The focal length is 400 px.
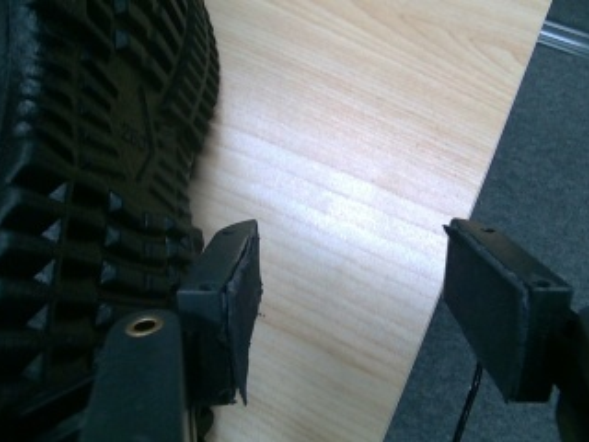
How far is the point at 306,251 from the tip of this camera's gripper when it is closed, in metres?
0.056

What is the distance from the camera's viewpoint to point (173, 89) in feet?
0.510

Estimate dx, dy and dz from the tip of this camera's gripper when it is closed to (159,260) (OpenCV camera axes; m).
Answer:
(-0.058, 0.006, 0.016)

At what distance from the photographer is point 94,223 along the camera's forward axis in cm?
10.2

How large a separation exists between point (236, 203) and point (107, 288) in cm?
7.9

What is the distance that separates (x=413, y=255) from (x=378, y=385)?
0.053 meters

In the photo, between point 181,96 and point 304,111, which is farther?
point 304,111

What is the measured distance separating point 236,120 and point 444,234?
109 millimetres

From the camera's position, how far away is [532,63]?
973 millimetres

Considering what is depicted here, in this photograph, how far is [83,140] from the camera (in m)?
0.107

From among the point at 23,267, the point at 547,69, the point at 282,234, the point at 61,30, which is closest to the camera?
the point at 23,267

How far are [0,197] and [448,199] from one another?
0.154 metres

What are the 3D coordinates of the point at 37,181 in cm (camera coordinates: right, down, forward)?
(-5.5, -0.9, 9.0)

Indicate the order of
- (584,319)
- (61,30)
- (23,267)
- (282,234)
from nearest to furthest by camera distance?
(584,319)
(23,267)
(61,30)
(282,234)

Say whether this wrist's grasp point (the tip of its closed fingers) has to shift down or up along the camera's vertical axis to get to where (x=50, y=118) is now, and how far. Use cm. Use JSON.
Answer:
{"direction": "up", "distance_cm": 3.1}

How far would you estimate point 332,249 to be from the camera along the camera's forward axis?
16.6 centimetres

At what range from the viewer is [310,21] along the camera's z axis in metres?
0.216

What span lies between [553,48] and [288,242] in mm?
1151

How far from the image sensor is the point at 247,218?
174 millimetres

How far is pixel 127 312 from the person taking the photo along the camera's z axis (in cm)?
11.0

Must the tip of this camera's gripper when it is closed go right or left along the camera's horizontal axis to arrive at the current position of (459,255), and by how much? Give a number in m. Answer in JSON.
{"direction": "right", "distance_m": 0.024}

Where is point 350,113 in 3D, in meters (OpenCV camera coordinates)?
(0.027, -0.052, 0.192)

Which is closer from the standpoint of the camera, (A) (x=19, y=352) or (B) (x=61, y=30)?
(A) (x=19, y=352)

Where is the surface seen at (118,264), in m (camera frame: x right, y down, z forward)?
(-0.047, 0.012, 0.110)

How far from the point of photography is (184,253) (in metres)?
0.141

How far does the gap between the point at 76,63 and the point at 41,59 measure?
11 mm

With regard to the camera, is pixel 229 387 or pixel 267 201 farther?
pixel 267 201
